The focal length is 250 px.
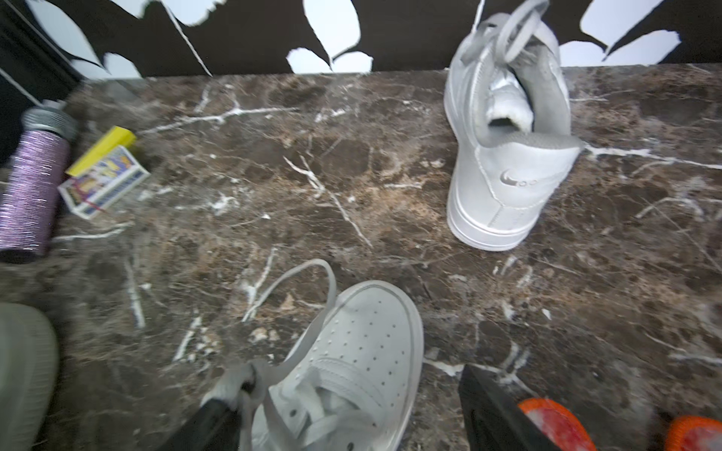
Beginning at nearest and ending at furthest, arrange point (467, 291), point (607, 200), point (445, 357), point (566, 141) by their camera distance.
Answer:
point (566, 141) < point (445, 357) < point (467, 291) < point (607, 200)

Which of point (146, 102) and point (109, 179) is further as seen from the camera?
point (146, 102)

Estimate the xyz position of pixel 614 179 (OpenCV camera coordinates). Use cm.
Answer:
(26.9, -5.2, 26.4)

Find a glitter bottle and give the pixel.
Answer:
(31,183)

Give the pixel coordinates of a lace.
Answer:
(241, 384)

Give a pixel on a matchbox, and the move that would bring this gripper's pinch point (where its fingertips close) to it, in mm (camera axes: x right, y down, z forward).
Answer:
(103, 181), offset (-327, -111, 230)

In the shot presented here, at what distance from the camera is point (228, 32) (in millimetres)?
392

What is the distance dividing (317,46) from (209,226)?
29.9cm

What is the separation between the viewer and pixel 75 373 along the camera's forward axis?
239 mm

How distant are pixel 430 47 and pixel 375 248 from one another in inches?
11.80

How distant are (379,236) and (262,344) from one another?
14.7cm

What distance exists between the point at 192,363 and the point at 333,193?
8.16 inches

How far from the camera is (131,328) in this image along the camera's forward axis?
0.25m

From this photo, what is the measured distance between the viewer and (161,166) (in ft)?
1.16

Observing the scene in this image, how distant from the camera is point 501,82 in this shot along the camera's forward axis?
0.755 ft

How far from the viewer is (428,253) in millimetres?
252

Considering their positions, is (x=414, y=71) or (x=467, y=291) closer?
(x=467, y=291)

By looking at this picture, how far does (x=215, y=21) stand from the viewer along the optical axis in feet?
1.25

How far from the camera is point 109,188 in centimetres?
32.1

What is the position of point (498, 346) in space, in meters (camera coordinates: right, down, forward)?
(0.117, 0.088, 0.209)
